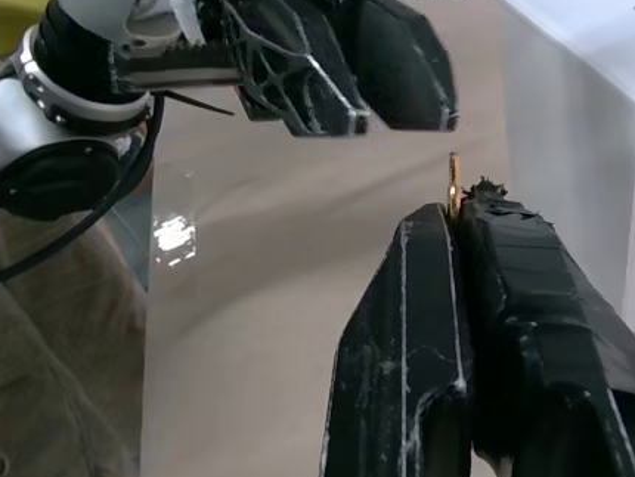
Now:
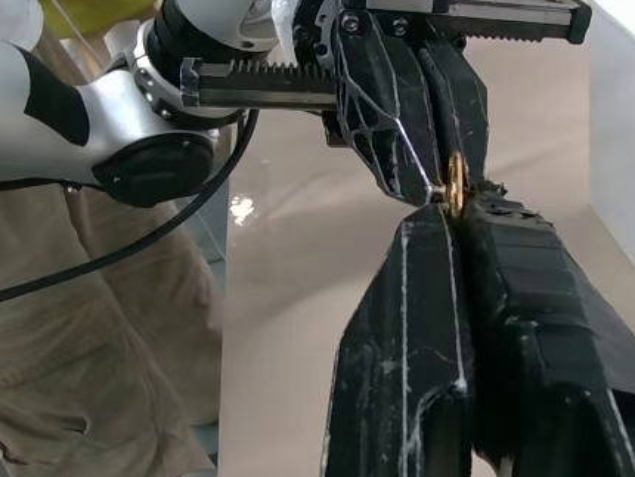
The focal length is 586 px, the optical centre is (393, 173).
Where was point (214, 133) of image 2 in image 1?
[119, 139]
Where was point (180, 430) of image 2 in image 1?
[116, 463]
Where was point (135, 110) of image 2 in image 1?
[27, 118]
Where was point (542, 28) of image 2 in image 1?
moved
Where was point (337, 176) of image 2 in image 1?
[259, 183]
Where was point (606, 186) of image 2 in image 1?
[524, 178]
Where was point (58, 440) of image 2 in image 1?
out of view
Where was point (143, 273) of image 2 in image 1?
[71, 300]
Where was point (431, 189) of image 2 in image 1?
moved
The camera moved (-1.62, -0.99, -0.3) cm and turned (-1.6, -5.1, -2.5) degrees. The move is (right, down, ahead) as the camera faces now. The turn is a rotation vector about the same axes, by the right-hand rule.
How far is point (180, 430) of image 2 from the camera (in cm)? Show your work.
Same point in image 1: (116, 463)
Lens distortion: too large to triangulate
Depth by eye ≈ 77.4 cm
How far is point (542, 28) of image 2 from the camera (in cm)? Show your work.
Same point in image 1: it moved, so can't triangulate
Depth by eye ≈ 20.2 cm
